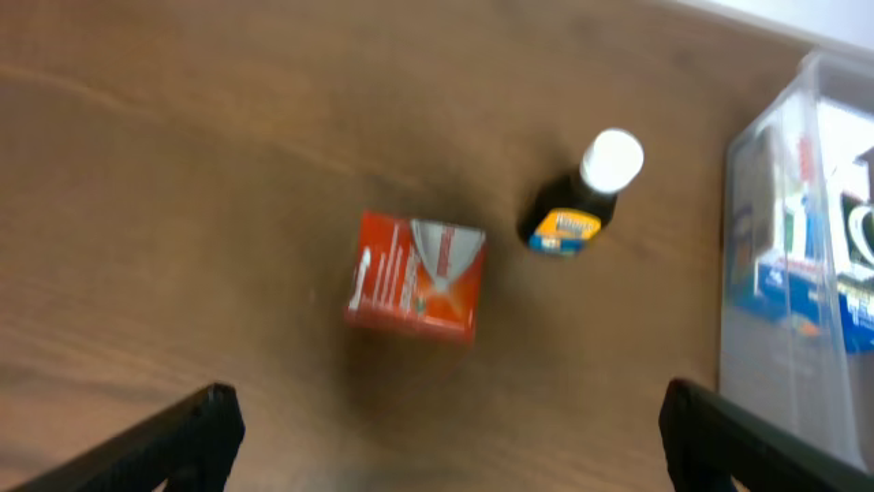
Relative to the hand, does the box near (419,257) fall on the left or right?
left

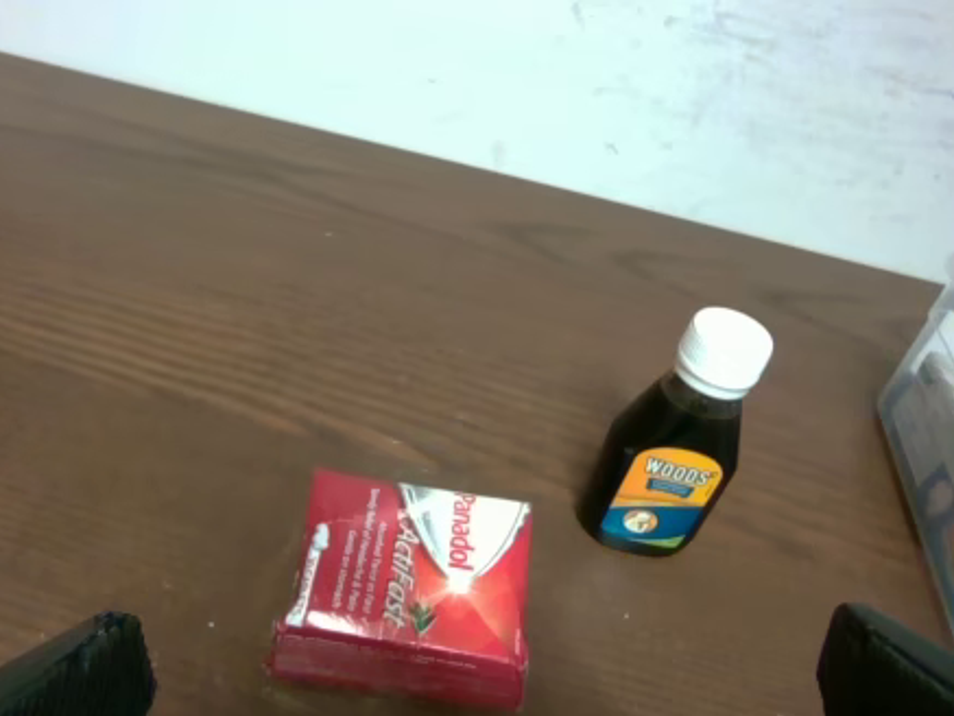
Relative to the hand, does the red box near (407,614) fall on the left or right?
left

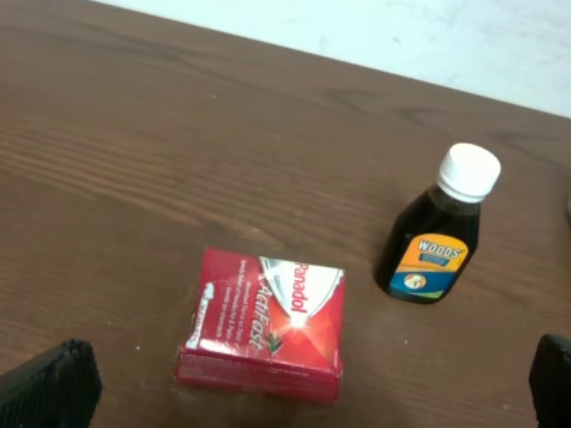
Relative to the hand, does the white cap fall on the left or right?
right

